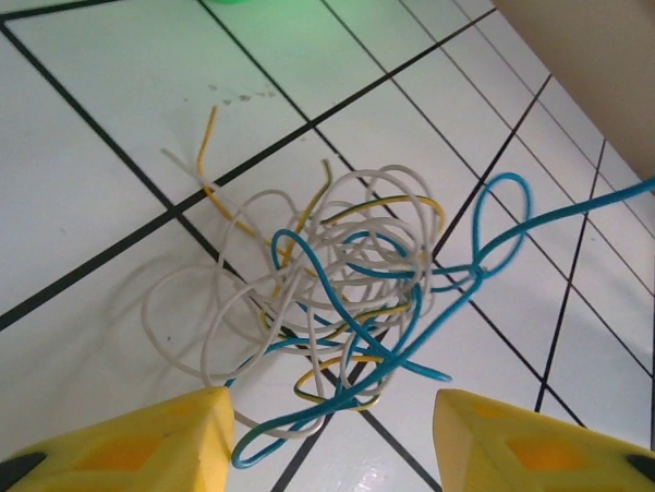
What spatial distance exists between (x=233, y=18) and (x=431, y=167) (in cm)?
14.8

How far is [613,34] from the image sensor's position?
1.672 ft

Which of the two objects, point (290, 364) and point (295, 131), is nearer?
point (290, 364)

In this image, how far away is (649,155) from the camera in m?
0.551

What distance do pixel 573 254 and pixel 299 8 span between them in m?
0.274

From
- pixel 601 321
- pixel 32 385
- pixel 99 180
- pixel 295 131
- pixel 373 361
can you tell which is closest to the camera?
pixel 32 385

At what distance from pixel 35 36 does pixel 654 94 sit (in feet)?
2.052

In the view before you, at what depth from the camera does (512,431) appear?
2.82 inches

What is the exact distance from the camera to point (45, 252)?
140mm

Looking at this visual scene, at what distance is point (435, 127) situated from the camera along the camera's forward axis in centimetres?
30.9

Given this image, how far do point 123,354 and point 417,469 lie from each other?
12.7 centimetres

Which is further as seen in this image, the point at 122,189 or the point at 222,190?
the point at 222,190

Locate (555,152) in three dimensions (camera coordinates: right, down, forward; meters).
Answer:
(0.217, -0.089, 0.409)

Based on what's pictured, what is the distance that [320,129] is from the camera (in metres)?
0.241

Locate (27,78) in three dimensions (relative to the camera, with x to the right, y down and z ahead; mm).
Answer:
(-114, -64, 162)

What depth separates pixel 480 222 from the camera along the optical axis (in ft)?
0.941

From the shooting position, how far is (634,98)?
1.737ft

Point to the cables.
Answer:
(328, 284)
